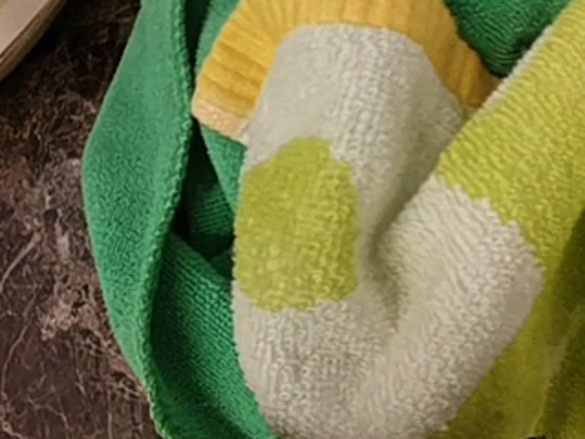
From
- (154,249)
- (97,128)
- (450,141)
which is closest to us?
(450,141)

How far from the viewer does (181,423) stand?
134 mm

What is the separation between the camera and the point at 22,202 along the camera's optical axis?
22.2cm

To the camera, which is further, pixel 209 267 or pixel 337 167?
pixel 209 267

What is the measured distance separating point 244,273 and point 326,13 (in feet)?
0.157

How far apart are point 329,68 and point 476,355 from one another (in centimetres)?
5.3

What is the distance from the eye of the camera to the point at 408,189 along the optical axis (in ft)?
0.341

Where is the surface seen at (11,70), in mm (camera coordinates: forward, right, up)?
(252, -124, 62)

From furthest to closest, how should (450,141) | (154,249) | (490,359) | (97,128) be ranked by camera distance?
(97,128) → (154,249) → (450,141) → (490,359)

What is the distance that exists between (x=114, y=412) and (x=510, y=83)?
0.470ft

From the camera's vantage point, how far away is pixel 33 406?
0.193 meters

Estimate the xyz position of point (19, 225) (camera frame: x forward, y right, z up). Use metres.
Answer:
(0.220, -0.102, -0.004)

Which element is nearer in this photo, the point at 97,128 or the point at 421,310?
the point at 421,310

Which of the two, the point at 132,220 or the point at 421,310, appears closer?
the point at 421,310

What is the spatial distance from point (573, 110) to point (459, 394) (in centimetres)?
4.9

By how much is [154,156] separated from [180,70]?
0.023 m

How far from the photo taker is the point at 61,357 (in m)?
0.192

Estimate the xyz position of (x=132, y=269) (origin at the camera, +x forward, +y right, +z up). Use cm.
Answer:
(14.5, -3.8, -1.2)

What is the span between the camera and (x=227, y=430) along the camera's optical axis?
5.42 inches

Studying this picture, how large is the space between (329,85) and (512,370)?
0.057m

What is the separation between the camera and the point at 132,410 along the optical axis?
17.5 cm

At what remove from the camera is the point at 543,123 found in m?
0.095

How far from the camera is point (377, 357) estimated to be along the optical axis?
0.095 m
